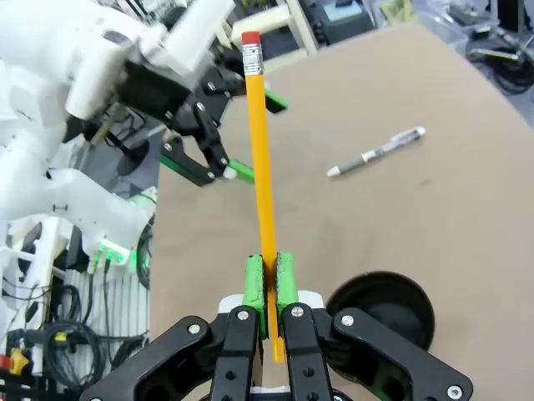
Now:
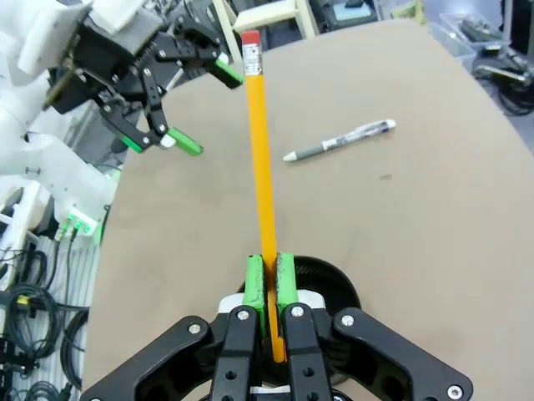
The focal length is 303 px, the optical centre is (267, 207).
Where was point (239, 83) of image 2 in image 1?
[283, 107]
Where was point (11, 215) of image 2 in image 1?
[33, 251]
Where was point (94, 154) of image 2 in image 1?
[101, 179]
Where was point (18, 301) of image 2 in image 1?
[56, 338]
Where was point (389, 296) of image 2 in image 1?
[445, 289]
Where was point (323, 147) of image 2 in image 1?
[363, 159]
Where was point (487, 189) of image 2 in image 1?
[513, 183]
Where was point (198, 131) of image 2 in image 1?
[232, 153]
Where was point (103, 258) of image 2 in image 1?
[154, 289]
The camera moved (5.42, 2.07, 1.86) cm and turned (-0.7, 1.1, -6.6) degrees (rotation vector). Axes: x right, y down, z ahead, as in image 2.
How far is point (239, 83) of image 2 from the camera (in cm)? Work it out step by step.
Same point in image 1: (283, 107)
Lens distortion: too large to triangulate
Estimated depth: about 30.2 cm
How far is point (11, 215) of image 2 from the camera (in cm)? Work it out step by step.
Same point in image 1: (33, 251)
Lens distortion: too large to triangulate
Estimated depth: about 76.8 cm
